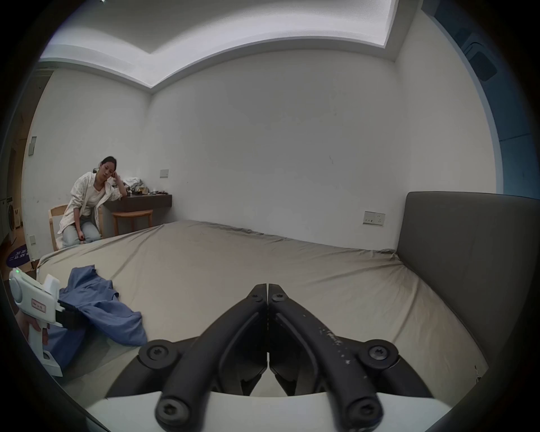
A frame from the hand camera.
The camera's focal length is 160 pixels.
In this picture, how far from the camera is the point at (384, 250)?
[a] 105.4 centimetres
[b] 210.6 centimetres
a
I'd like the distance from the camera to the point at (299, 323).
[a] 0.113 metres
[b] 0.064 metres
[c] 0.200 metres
b
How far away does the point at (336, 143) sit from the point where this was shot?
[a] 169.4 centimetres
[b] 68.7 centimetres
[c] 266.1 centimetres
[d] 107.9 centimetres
d
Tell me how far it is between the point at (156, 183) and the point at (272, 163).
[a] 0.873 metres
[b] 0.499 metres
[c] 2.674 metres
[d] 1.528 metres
d
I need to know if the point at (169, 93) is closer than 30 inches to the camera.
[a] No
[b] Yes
a
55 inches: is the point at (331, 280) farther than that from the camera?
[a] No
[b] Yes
a
